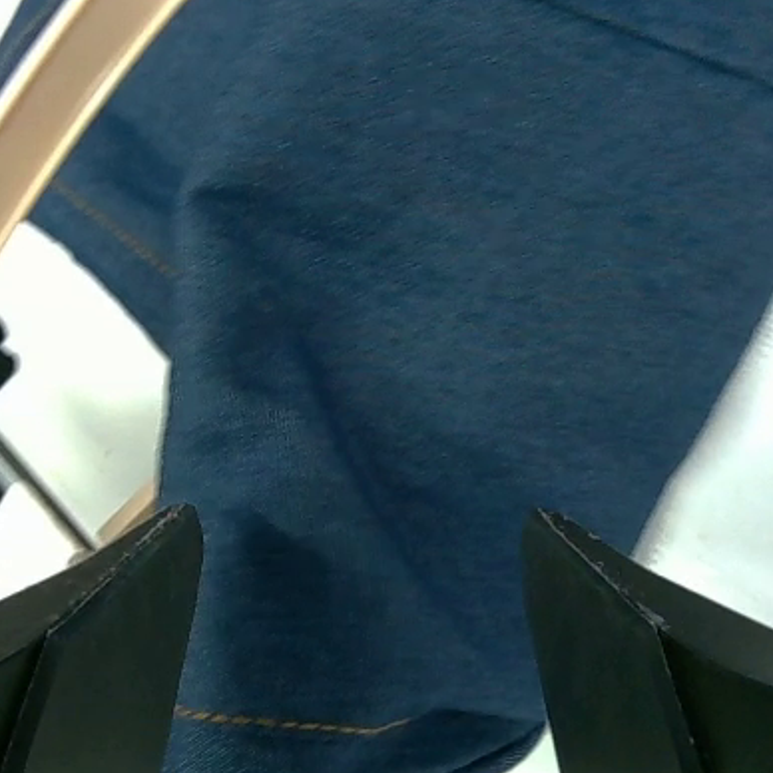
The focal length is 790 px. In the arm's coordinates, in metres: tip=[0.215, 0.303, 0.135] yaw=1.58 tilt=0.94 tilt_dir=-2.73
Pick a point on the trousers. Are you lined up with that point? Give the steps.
Trousers: at (483, 297)
Where the gripper would land if lowered straight down: (509, 479)
Error right in the image ≈ -0.009 m
Error up in the image ≈ 0.053 m
Image right, in the arm's axes = (cos(yaw), sin(yaw)) = (cos(1.58), sin(1.58)) = (-0.009, 1.000)
Image up, in the arm's axes = (-sin(yaw), cos(yaw)) = (-1.000, -0.009)
Move = error right × image right + error up × image up = -0.009 × (-0.009, 1.000) + 0.053 × (-1.000, -0.009) = (-0.053, -0.009) m
Goal = tip + move = (0.215, 0.303) + (-0.053, -0.009) = (0.162, 0.294) m
Distance to move = √((-0.053)² + (-0.009)²) = 0.054 m
Lined up (within 0.02 m)? 0.054 ≥ 0.02, so no
